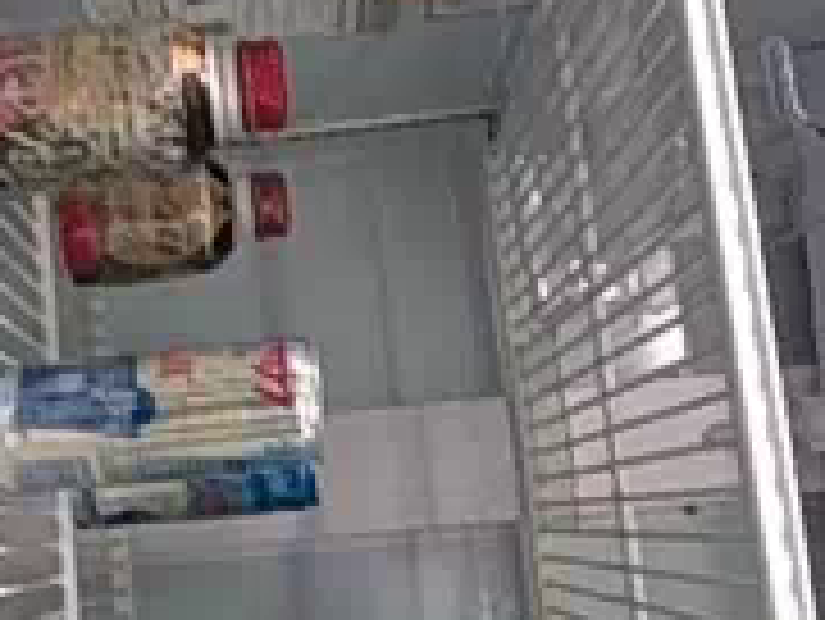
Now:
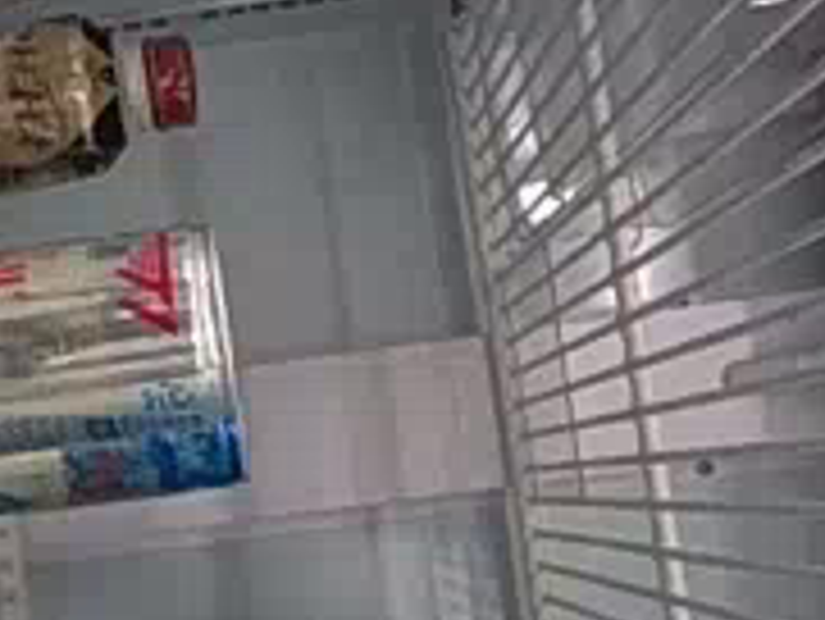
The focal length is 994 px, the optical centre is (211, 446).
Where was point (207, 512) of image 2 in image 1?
[286, 530]
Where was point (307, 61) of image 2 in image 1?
[370, 171]
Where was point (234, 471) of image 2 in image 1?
[310, 498]
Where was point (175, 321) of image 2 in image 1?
[288, 399]
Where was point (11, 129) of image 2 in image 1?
[152, 241]
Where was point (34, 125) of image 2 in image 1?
[169, 238]
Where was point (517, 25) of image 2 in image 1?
[533, 150]
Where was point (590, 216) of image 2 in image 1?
[591, 308]
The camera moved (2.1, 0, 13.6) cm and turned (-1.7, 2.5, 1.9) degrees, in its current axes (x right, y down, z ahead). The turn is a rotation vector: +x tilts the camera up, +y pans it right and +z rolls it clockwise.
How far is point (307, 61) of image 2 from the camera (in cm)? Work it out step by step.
Match in image 1: (370, 171)
Lens distortion: small
Corrected for the turn = (370, 171) rotated by (1.7, -2.5, -1.9) degrees = (317, 136)
Parallax in y = 136 - 61 = 75 px
Pixels from centre = 136 - 446 = -310 px
Depth = (focal length * move down - pixels from centre * move ahead) / parallax = (994 * 0 - (-310) * 13.6) / 75 = (0 - (-4216)) / 75 = 4216 / 75 = 56.2 cm
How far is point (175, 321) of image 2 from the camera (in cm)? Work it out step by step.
Match in image 1: (288, 399)
Lens distortion: small
Corrected for the turn = (288, 399) rotated by (1.7, -2.5, -1.9) degrees = (243, 368)
Parallax in x = 243 - 175 = 68 px
Pixels from centre = 243 - 211 = 32 px
Depth = (focal length * move right - pixels from centre * move ahead) / parallax = (994 * 2.1 - 32 * 13.6) / 68 = (2087.4 - 435.2) / 68 = 1652.2 / 68 = 24.3 cm
